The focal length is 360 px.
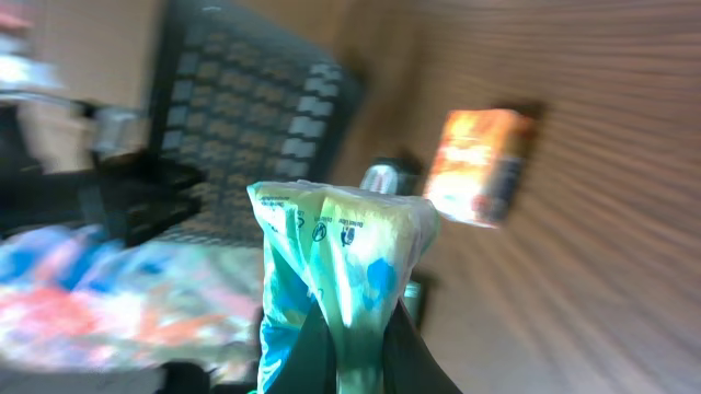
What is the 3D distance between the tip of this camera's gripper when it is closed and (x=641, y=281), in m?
0.141

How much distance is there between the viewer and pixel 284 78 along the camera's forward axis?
483 millimetres

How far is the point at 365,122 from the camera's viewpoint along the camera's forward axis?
50.2 centimetres

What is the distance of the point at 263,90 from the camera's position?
481 mm

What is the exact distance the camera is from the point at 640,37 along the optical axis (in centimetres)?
18.0

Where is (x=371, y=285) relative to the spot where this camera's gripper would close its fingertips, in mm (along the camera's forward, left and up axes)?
(-15, -6, 15)

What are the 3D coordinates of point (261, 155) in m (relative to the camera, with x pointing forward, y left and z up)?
(0.529, 0.128, 0.059)

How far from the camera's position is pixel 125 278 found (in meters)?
0.969

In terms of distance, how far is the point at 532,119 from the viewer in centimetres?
22.9

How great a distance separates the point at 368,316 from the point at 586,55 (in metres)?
0.214

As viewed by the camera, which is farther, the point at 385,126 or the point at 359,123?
the point at 359,123

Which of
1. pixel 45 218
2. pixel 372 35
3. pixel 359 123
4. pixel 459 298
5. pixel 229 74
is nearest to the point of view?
pixel 459 298

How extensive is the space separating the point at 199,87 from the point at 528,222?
414mm

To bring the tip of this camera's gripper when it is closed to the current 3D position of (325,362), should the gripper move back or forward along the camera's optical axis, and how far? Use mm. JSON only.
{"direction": "back", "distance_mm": 31}

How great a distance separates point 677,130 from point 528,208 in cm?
7.9

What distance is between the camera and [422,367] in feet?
0.197

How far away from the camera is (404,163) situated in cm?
36.9

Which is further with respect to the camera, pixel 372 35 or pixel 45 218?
pixel 372 35

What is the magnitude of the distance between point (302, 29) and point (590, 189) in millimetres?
848

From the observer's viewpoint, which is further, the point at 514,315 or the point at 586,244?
the point at 514,315

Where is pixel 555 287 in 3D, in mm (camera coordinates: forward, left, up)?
(187, -111, -49)

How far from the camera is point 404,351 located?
0.065 meters

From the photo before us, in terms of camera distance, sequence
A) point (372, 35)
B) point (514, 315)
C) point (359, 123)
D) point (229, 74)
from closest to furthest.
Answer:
point (514, 315)
point (229, 74)
point (359, 123)
point (372, 35)

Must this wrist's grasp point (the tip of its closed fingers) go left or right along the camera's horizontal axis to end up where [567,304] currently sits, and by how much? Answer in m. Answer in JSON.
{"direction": "right", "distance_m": 0.112}

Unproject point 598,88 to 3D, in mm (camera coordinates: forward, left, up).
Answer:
(193, -138, 59)

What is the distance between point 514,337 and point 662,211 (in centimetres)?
9.9

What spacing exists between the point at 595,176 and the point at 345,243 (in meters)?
0.164
